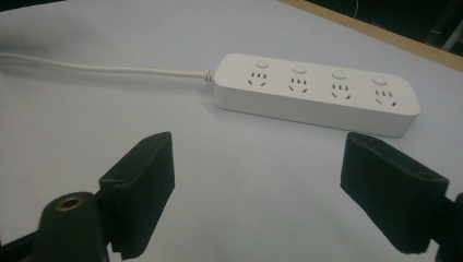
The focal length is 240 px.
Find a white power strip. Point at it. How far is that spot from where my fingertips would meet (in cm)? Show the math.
Where the fingertips would meet: pixel (249, 144), depth ≈ 11.2 cm
White power strip: pixel (316, 93), depth ≈ 23.1 cm
Ahead = object depth - fingertip depth = 23.1 - 11.2 = 11.9 cm
Right of the fingertips ≈ 7.4 cm
Down from the fingertips ≈ -4.3 cm
Straight-line distance = √(ahead² + right² + down²) = √(11.9² + 7.4² + (-4.3)²) = 14.7 cm
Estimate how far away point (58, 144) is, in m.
0.219
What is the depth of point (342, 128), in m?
0.238
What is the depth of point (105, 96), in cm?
26.9
